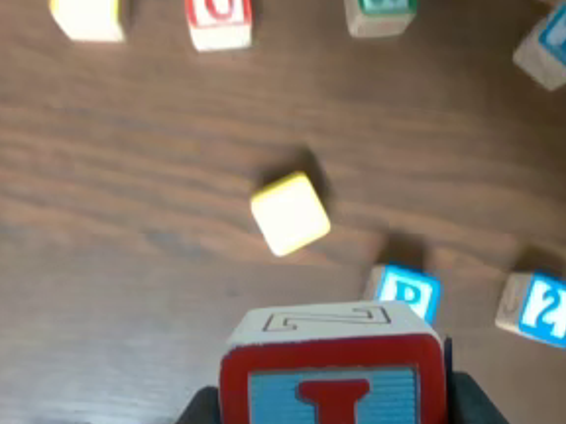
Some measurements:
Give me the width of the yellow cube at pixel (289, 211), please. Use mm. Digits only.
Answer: 31
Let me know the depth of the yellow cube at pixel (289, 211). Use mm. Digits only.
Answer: 307
